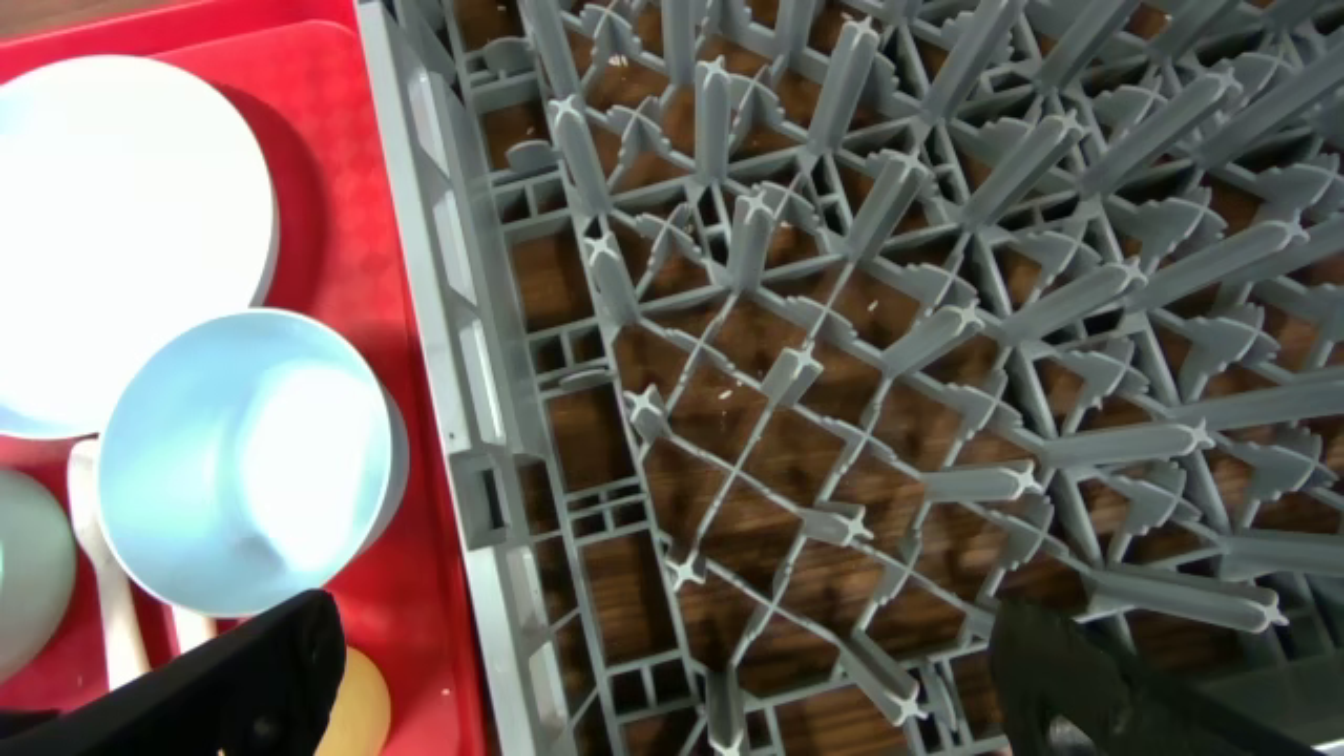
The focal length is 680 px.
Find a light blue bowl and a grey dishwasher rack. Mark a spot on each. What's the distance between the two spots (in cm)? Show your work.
Light blue bowl: pixel (250, 463), depth ≈ 30.2 cm
Grey dishwasher rack: pixel (843, 316), depth ≈ 30.5 cm
Gap across the image ≈ 27.3 cm
Depth gap = 30.5 − 30.2 = 0.3 cm
Distance = √(gap across the image² + depth gap²) = √(27.3² + 0.3²) = 27.3 cm
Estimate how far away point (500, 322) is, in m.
0.27
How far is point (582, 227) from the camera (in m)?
0.30
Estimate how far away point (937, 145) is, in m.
0.30
